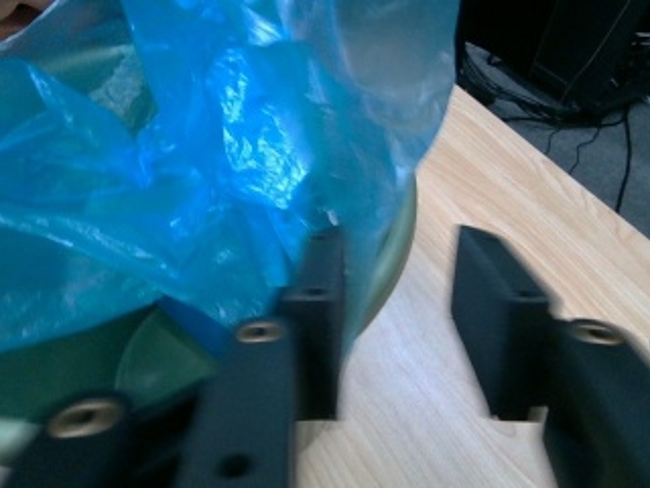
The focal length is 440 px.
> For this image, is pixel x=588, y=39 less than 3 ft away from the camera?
no
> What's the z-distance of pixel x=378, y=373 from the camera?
approx. 1.1 ft
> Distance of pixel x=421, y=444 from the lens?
approx. 1.0 ft
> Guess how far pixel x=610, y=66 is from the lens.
approx. 4.4 ft
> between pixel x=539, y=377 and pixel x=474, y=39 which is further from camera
pixel x=474, y=39
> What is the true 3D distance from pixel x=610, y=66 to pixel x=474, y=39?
approx. 1.7 ft
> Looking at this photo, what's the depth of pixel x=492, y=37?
approx. 5.2 ft
